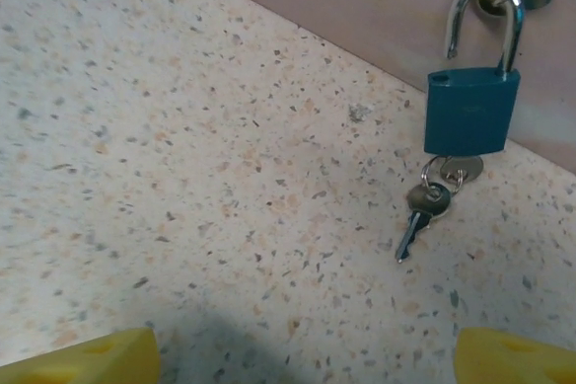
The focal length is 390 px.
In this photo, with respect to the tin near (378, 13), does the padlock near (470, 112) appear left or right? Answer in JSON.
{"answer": "right"}
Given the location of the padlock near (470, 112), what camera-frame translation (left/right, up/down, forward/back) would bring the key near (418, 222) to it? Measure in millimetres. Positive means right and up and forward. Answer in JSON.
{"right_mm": 10, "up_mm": 33, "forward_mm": -17}
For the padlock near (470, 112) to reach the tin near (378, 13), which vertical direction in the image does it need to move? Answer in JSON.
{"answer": "up"}
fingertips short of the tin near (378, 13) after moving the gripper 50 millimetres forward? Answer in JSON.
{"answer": true}
